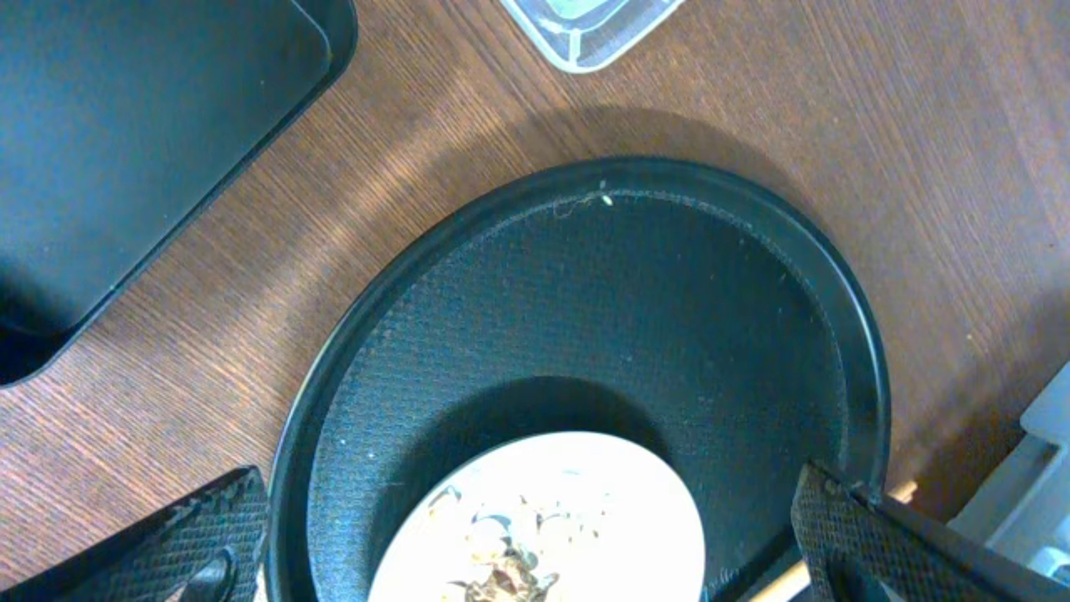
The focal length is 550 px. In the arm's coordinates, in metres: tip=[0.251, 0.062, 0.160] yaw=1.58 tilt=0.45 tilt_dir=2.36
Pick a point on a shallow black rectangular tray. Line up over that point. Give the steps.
Shallow black rectangular tray: pixel (154, 89)
Going straight down, the gripper lands at: (417, 322)
Offset right in the picture ~ -0.098 m
Offset up in the picture ~ 0.098 m
Picture right, in the arm's axes = (cos(yaw), sin(yaw)) = (cos(1.58), sin(1.58)) = (-0.009, 1.000)
Picture up, in the arm's axes = (-sin(yaw), cos(yaw)) = (-1.000, -0.009)
Move = offset right * picture right + offset up * picture up = -0.098 * (-0.009, 1.000) + 0.098 * (-1.000, -0.009) = (-0.097, -0.099) m
Goal = tip + move = (0.251, 0.062) + (-0.097, -0.099) = (0.154, -0.037) m
Length of the move = sqrt((-0.097)**2 + (-0.099)**2) = 0.139 m
Lined up before the move (within 0.02 m)? 0.139 >= 0.02, so no
